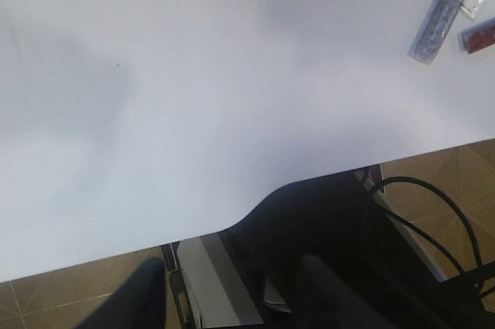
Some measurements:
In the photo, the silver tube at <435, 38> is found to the right of the gripper.
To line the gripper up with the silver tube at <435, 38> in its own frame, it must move 5.6 cm up.
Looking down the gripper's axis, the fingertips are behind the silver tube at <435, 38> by 21.4 cm.
